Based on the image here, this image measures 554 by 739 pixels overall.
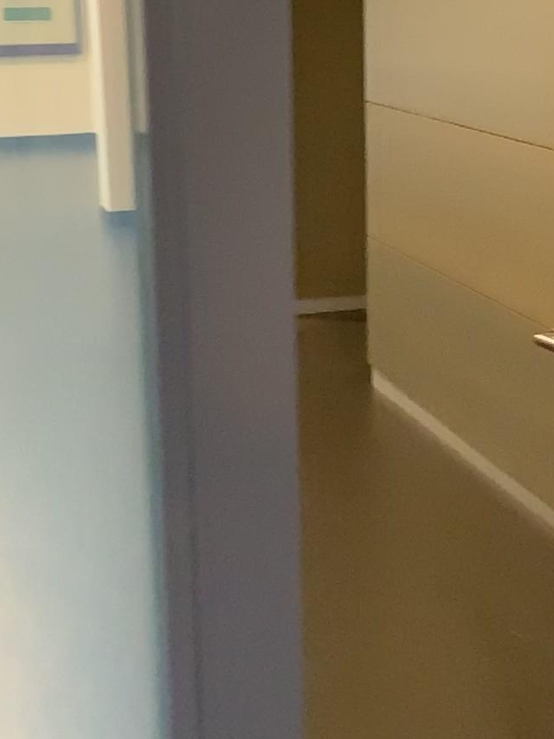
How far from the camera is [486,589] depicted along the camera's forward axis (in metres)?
3.58

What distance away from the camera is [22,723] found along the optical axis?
10.4 feet

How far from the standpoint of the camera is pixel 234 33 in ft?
2.65

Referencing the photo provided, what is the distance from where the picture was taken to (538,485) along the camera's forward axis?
4017 mm

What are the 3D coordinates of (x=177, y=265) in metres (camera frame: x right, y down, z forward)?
(-0.06, -0.06, 0.86)

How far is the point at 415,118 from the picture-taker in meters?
4.70

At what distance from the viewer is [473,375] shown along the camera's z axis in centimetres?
432

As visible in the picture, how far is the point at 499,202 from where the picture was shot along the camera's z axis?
3981mm

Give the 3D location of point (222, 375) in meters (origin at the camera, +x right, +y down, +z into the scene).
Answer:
(-0.03, 0.00, 0.88)

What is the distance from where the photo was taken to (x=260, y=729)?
3.12 feet

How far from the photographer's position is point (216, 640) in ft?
3.08
